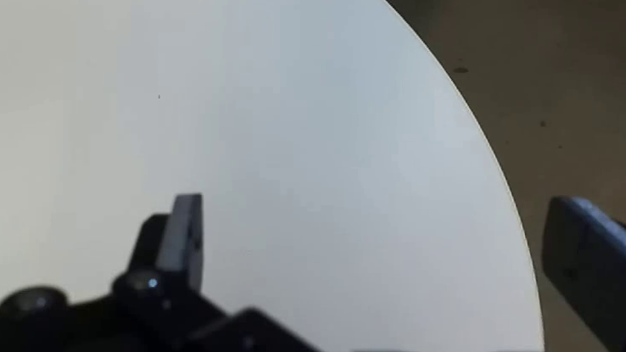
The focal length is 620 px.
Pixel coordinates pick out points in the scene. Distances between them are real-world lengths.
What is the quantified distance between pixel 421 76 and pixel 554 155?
1.094 metres

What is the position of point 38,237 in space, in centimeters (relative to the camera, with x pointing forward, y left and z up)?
(50.1, 22.8, -5.1)

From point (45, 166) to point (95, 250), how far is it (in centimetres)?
8.1

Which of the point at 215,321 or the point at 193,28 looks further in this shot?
the point at 193,28

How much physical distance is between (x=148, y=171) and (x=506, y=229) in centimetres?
30.3

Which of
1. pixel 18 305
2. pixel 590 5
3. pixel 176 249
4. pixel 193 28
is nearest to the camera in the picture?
pixel 18 305

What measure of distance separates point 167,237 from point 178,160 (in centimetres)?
37.7

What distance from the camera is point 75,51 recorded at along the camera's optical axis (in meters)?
0.474

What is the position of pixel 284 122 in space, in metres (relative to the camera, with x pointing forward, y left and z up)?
(0.505, 0.024, 0.044)

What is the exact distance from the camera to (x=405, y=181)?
1.722 feet

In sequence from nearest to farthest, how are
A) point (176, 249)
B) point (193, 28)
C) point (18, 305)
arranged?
point (18, 305) < point (176, 249) < point (193, 28)

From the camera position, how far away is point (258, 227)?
1.704ft

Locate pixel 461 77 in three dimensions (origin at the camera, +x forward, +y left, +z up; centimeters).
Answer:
(143.4, -33.1, 22.3)

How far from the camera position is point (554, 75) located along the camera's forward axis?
4.789 feet

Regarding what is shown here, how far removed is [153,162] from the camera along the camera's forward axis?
0.499 m

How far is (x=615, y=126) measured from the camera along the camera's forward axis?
1503 millimetres

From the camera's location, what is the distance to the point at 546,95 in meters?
1.467

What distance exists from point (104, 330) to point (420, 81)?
434 mm

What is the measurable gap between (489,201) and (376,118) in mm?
119

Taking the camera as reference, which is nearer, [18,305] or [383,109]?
[18,305]

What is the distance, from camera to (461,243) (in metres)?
0.540

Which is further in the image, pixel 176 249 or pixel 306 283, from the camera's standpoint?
pixel 306 283

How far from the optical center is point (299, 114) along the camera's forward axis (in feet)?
1.656
